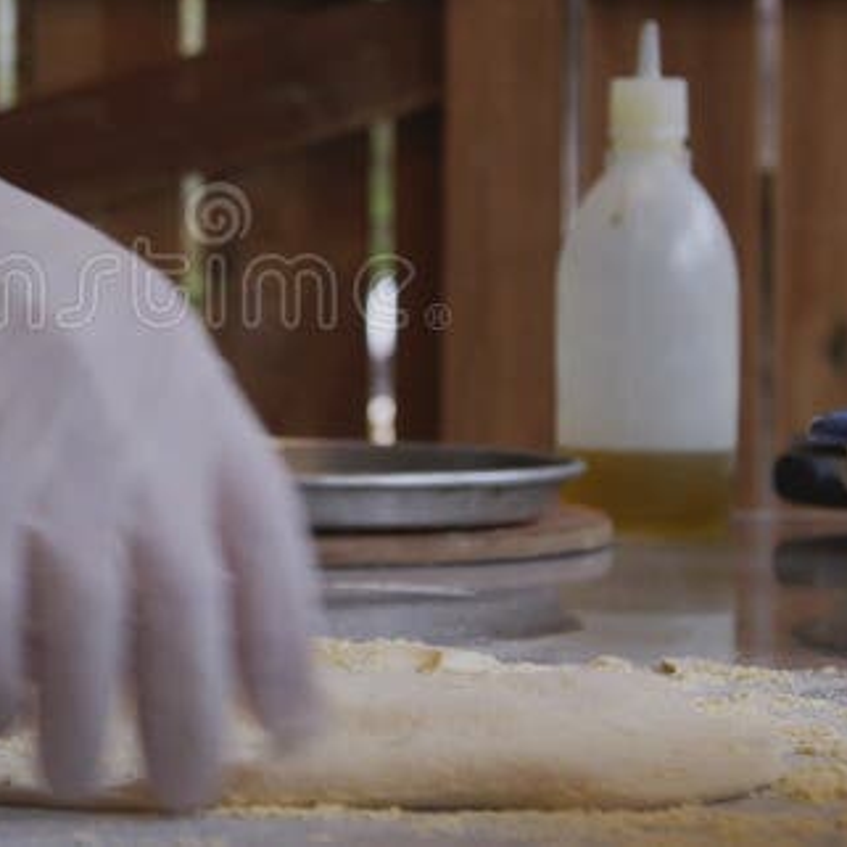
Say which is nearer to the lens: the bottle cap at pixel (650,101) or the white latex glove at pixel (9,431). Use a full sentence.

Of the two, the bottle cap at pixel (650,101) and the white latex glove at pixel (9,431), the one nearest the camera is the white latex glove.

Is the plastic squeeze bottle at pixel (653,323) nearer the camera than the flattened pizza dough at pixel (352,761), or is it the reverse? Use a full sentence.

Depth-wise, of the plastic squeeze bottle at pixel (653,323) and the flattened pizza dough at pixel (352,761), the nearer is the flattened pizza dough.

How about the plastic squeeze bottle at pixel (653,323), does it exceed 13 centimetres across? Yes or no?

no

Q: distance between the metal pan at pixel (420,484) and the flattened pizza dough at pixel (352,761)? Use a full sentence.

The direct distance between the metal pan at pixel (420,484) and the flattened pizza dough at pixel (352,761) works out to 46 centimetres.

